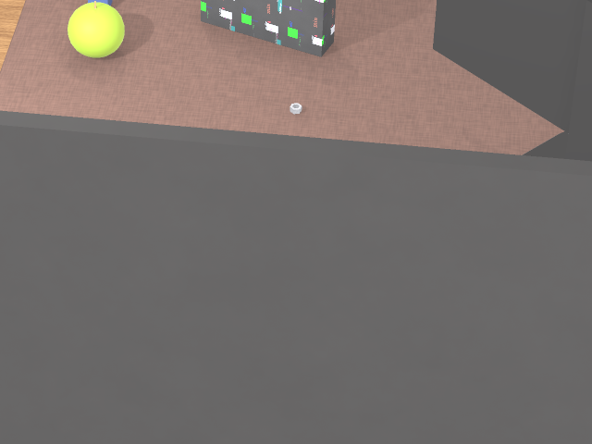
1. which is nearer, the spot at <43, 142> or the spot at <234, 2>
The spot at <43, 142>
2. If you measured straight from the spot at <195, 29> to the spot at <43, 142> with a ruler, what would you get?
0.94 meters
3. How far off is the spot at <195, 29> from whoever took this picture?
2.78 meters
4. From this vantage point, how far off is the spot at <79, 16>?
2.69 meters
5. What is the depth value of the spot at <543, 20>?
2.46 meters
